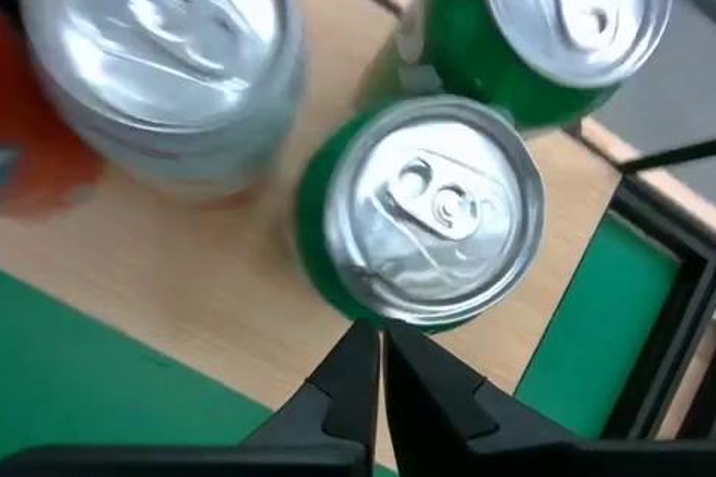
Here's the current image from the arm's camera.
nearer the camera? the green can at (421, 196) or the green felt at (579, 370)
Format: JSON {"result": "green can"}
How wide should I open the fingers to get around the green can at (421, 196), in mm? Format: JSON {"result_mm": 65}
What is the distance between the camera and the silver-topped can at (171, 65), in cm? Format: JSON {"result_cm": 10.7}
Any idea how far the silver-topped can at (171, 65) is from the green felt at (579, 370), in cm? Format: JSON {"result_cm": 30.0}
